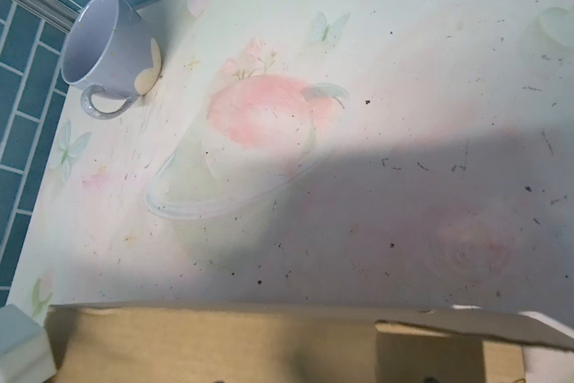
The lavender mug at (x=109, y=49) is roughly 11.3 centimetres across.
Relative to the camera, the lavender mug at (x=109, y=49) sits at a depth of 38.9 centimetres.
